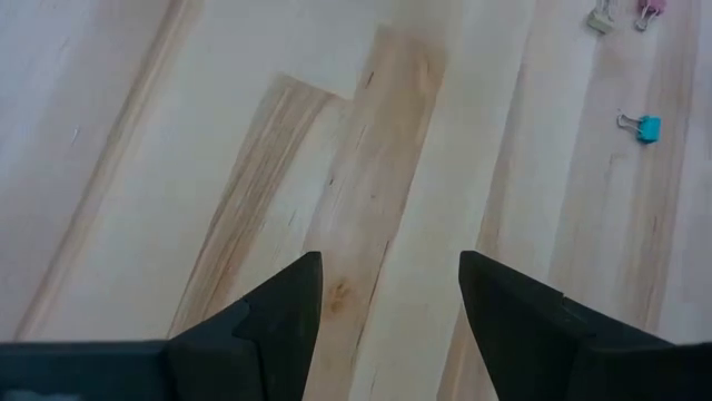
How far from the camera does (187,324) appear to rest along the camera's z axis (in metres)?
0.161

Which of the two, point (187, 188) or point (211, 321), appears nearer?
point (211, 321)

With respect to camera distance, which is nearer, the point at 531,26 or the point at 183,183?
the point at 183,183

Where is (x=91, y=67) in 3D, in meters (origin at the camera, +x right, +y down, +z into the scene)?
(-0.125, -0.064, 0.167)

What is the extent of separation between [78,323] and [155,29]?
0.459 feet

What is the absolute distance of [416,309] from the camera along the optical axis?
18.2 centimetres

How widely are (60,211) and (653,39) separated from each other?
1.162 ft

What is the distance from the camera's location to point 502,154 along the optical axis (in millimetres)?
203

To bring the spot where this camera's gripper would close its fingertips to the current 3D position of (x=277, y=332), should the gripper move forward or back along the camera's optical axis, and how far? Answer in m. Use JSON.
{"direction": "back", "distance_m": 0.044}

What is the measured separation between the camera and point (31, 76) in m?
0.161

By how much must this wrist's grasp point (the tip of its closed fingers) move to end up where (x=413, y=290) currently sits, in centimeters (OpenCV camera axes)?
(1.7, 2.5, 7.4)

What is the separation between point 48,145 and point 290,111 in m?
0.109

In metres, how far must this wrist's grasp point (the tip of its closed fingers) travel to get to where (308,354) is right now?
0.036

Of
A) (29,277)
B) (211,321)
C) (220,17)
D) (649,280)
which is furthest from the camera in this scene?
(649,280)

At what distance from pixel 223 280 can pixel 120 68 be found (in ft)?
0.366

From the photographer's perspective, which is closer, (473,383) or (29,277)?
(29,277)

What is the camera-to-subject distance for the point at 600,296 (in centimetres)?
20.4

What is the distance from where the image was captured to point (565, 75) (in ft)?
0.718

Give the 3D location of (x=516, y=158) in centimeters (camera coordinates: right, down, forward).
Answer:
(9.0, -2.6, 20.5)

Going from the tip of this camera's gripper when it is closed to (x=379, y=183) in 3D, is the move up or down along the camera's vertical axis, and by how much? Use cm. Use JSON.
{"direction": "up", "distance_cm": 3.0}

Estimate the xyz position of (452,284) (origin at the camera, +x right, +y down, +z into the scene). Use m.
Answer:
(0.048, 0.042, 0.188)

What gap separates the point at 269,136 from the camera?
0.179 metres

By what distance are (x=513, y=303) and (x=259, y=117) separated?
0.482 feet

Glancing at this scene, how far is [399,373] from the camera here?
177mm

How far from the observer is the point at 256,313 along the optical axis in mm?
67

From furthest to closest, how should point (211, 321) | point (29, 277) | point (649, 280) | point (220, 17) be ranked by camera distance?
1. point (649, 280)
2. point (220, 17)
3. point (29, 277)
4. point (211, 321)

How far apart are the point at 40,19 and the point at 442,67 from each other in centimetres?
19.8
